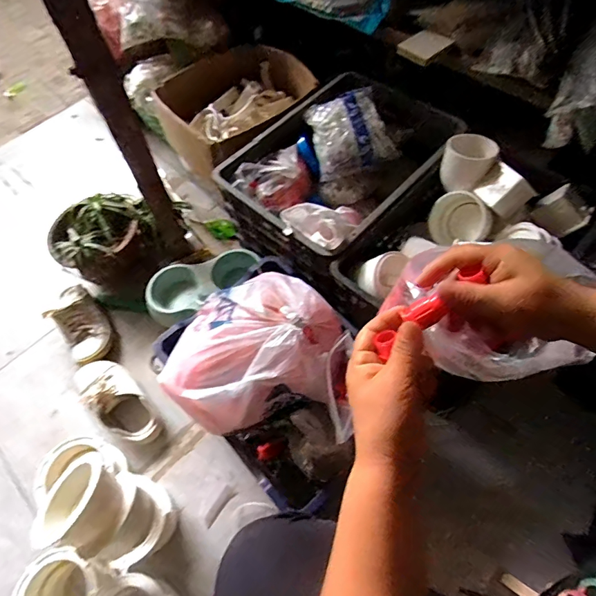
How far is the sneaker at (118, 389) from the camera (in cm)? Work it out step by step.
Edge pixels: (83, 366), (153, 442)
Real size across the line of sight ≈ 22.7 cm
Apparent size = √((153 − 83)² + (442 − 366)²) = 103 px
Focal length ≈ 410 px
Distance = focal length × real size ÷ apparent size = 410 × 22.7 ÷ 103 = 90.4 cm
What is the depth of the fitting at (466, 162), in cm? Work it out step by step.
Edge pixels: (441, 159), (497, 159)
Real size across the line of sight ≈ 11.6 cm
Apparent size = 497 − 441 = 56 px
Distance = focal length × real size ÷ apparent size = 410 × 11.6 ÷ 56 = 84.9 cm
